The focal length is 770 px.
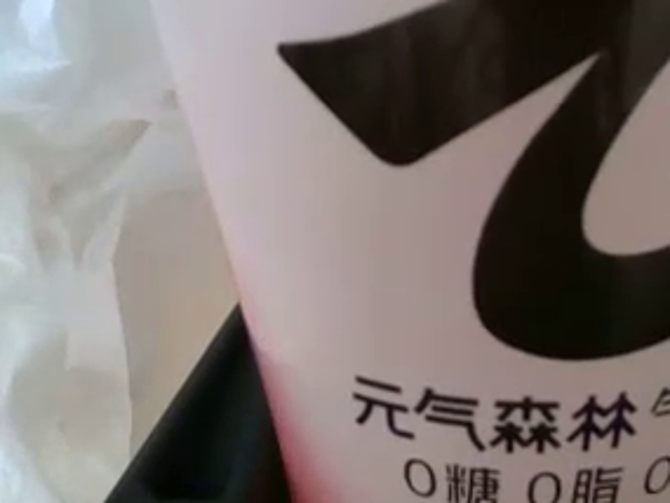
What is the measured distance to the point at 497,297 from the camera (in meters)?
0.056

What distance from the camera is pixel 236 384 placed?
0.096 meters

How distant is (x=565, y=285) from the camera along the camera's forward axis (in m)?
0.055

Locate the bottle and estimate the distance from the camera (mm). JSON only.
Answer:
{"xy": [506, 231], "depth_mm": 54}

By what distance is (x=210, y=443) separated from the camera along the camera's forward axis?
0.090m

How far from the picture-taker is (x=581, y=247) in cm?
5.4

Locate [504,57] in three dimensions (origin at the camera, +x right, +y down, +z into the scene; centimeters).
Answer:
(1.1, -1.2, 5.0)

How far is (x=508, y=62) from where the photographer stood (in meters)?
0.050

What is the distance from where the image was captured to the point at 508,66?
5.0cm

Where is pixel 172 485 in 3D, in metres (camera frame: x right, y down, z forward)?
(-0.017, 0.025, 0.084)

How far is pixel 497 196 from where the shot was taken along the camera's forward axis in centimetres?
5.4

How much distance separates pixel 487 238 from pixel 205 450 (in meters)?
0.048
